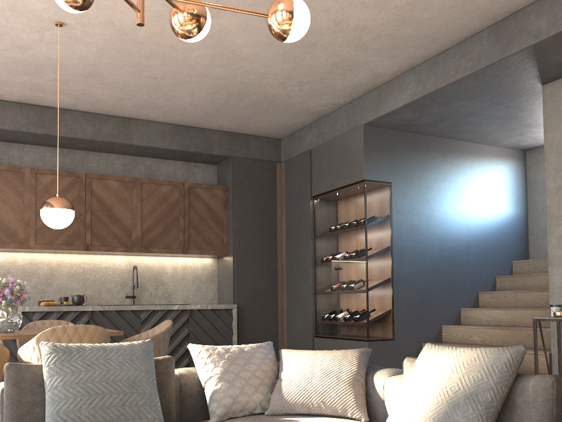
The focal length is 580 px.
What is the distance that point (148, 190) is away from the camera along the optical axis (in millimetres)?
6757

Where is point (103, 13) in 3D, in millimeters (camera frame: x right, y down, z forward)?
(-1284, -1415, 4357)

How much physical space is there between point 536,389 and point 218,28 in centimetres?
359

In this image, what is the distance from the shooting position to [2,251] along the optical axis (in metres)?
6.23

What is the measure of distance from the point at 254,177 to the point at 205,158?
2.11ft

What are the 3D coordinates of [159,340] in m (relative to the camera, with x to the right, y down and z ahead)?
(-0.89, 0.95, 4.17)

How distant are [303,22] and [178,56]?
2743mm

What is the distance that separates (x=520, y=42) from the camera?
437 centimetres

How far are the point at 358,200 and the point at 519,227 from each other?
7.39 feet

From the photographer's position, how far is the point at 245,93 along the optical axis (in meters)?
5.97

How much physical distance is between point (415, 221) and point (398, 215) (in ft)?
0.76

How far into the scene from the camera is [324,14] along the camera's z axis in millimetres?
4439

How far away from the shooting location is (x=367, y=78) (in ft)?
18.5

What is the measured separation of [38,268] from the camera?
6.37m

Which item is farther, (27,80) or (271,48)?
(27,80)

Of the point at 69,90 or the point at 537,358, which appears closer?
the point at 537,358

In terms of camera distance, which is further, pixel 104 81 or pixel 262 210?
pixel 262 210

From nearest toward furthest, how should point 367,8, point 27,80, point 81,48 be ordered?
point 367,8
point 81,48
point 27,80

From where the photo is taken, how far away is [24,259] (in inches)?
249

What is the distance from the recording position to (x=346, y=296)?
606cm

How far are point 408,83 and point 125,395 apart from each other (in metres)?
4.00

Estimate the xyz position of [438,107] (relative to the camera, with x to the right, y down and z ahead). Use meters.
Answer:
(1.47, -0.95, 5.55)

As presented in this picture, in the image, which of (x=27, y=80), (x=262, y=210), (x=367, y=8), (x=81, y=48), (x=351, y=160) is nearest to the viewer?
(x=367, y=8)
